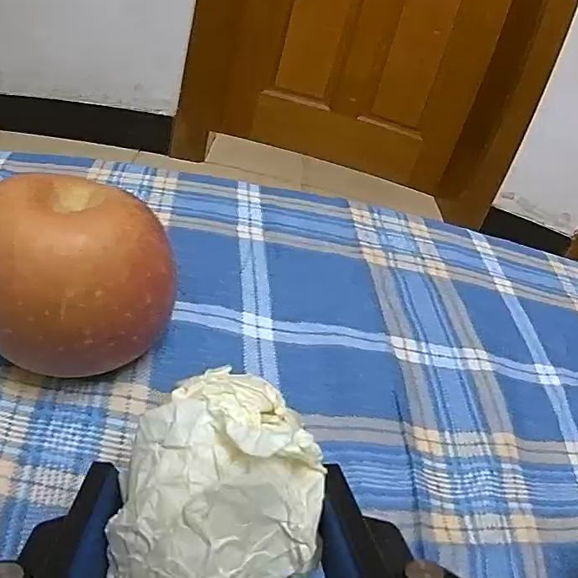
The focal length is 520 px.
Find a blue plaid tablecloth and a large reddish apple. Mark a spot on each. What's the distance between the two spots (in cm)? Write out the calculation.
Blue plaid tablecloth: at (481, 377), depth ≈ 21.5 cm
Large reddish apple: at (65, 276), depth ≈ 14.3 cm
Offset across the image ≈ 16.7 cm
Depth offset = 21.5 - 14.3 = 7.2 cm
Total distance = √(offset across the image² + depth offset²) = √(16.7² + 7.2²) = 18.2 cm
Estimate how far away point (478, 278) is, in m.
0.27
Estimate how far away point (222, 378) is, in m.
0.11
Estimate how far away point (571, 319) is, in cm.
26.4
